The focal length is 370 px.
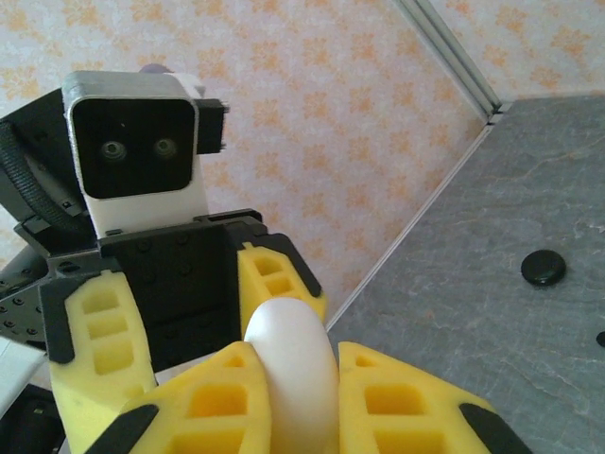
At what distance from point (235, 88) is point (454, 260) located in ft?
1.534

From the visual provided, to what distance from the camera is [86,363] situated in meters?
0.103

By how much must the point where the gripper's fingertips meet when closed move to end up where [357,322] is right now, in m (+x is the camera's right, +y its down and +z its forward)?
(0.094, 0.145, 0.586)

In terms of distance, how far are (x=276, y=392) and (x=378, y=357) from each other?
0.079 feet

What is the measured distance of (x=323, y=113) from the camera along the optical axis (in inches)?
27.54

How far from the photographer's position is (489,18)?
61.0cm

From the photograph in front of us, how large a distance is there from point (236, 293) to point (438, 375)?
42.7cm

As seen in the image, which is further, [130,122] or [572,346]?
[572,346]

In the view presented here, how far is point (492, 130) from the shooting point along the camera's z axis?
0.712 meters

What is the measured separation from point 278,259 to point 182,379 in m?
0.085

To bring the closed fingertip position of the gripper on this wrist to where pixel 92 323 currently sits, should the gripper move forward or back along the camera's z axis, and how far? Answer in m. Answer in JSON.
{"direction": "forward", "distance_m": 0.021}

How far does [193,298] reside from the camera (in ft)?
0.544

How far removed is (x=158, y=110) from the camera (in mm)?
130

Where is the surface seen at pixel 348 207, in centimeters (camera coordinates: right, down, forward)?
(8.7, -3.4, 76.8)

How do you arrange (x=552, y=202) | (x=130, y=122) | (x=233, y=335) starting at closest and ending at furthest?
(x=130, y=122), (x=233, y=335), (x=552, y=202)

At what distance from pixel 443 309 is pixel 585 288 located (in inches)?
7.15

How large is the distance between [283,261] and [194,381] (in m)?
0.085

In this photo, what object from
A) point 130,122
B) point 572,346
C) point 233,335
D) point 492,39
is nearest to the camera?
point 130,122

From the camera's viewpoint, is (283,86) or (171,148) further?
(283,86)

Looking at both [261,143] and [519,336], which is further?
[261,143]

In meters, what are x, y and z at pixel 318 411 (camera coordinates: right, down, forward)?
(0.002, 0.032, 0.062)

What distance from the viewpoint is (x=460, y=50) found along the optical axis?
0.716 meters

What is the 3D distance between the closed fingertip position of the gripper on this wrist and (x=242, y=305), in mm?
65

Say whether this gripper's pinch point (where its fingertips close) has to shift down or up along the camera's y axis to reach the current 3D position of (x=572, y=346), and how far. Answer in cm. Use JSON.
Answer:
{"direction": "down", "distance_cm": 9.7}

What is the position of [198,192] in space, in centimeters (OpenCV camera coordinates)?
(-4.8, -1.4, 16.7)

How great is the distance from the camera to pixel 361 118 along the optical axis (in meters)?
0.725

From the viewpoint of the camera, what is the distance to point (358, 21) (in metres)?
0.672
